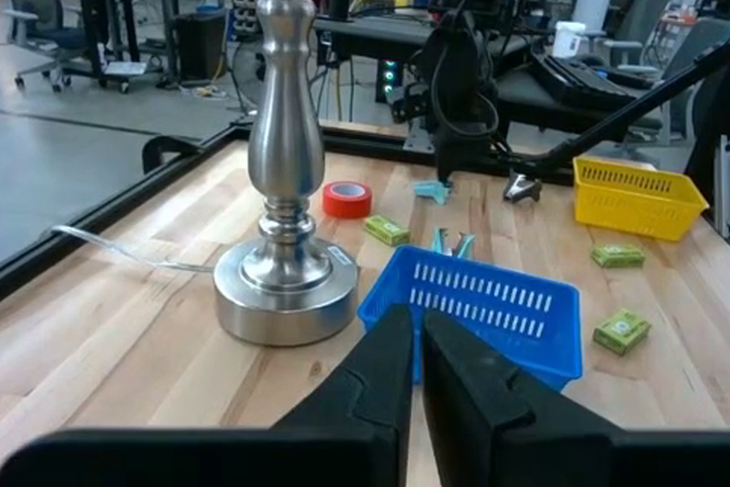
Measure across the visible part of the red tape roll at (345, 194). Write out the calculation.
Real size ~ 5.8 cm
Edges: (324, 200), (371, 200)
Apparent size = 371 - 324 = 47 px
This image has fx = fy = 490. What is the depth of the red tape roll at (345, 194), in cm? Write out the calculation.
Depth = focal length * real size / apparent size = 490 * 5.8 / 47 = 60.5 cm
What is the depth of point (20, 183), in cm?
228.7
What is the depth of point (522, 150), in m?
0.872
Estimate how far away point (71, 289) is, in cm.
43.0
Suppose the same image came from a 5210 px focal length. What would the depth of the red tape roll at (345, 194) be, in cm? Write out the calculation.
Depth = focal length * real size / apparent size = 5210 * 5.8 / 47 = 642.9 cm
